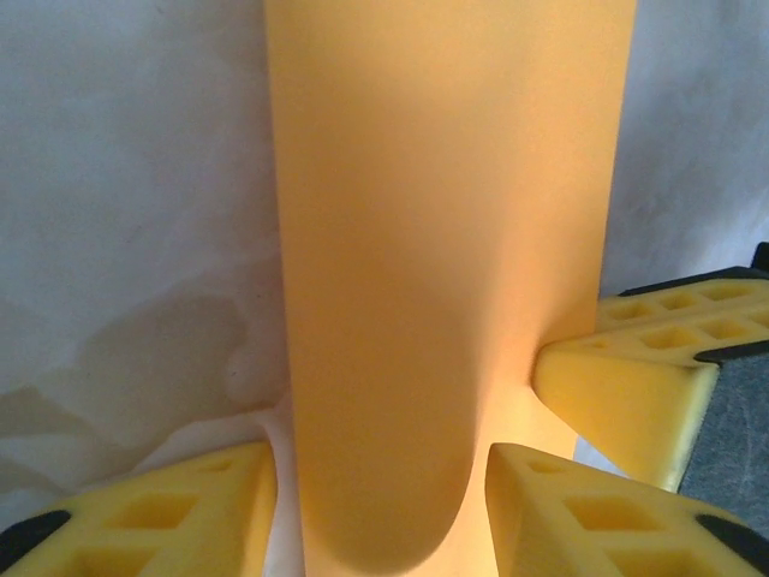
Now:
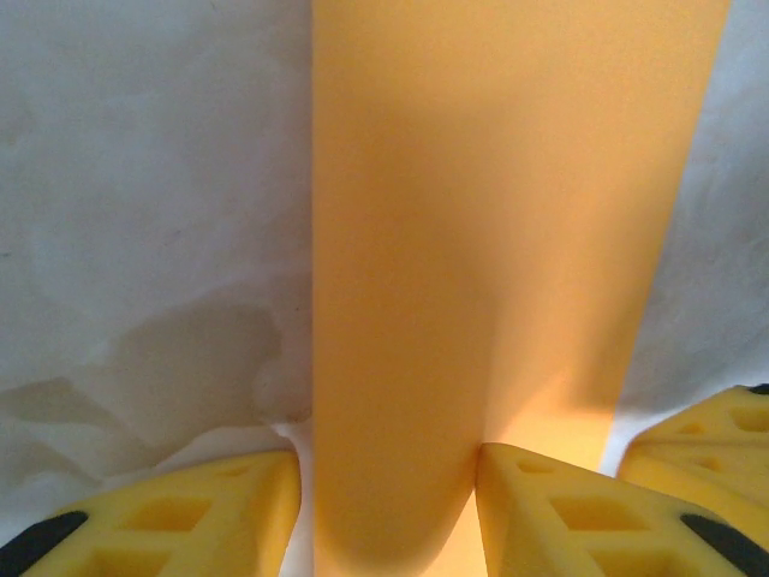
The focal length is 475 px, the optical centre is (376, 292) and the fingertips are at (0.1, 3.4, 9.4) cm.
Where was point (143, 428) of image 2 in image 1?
[116, 431]
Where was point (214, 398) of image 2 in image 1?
[185, 392]
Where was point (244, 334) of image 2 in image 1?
[211, 325]
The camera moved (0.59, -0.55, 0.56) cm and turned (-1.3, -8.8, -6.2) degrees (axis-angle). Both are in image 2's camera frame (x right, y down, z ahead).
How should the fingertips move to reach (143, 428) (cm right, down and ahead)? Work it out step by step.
Same point in image 1: (116, 431)
Lens distortion: small
Without the rotation = (116, 431) rotated by (1.3, 8.8, 6.2) degrees = (194, 387)
Shift in x = 194 - 143 = 51 px
Pixels from centre = 194 - 376 = -182 px
Depth = (focal length · move right - pixels from centre · move ahead) / shift = (475 · 0.59 - (-182) · 0.56) / 51 = (280.25 - (-101.92)) / 51 = 382.17 / 51 = 7.5 cm
Right of the camera = (x - centre x) · depth / focal length = (143 - 376) · 7.5 / 475 = -3.7 cm
Down from the camera = (y - centre y) · depth / focal length = (428 - 292) · 7.5 / 475 = 2.1 cm
From the fingertips = (right, down, depth) - fingertips = (-3.7, 2.1, 7.5) - (0.1, 3.4, 9.4) = (-3.8, -1.3, -1.9) cm
Between the fingers? no
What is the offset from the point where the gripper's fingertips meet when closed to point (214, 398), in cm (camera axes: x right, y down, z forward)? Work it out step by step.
Same point in image 1: (185, 392)
Lens distortion: small
Without the rotation = (185, 392) rotated by (1.3, 8.8, 6.2) degrees = (257, 360)
Shift in x = 257 - 214 = 43 px
Pixels from centre = 257 - 376 = -119 px
Depth = (focal length · move right - pixels from centre · move ahead) / shift = (475 · 0.59 - (-119) · 0.56) / 43 = (280.25 - (-66.64)) / 43 = 346.89 / 43 = 8.1 cm
Right of the camera = (x - centre x) · depth / focal length = (214 - 376) · 8.1 / 475 = -2.8 cm
Down from the camera = (y - centre y) · depth / focal length = (398 - 292) · 8.1 / 475 = 1.8 cm
From the fingertips = (right, down, depth) - fingertips = (-2.8, 1.8, 8.1) - (0.1, 3.4, 9.4) = (-2.9, -1.6, -1.3) cm
Between the fingers? no
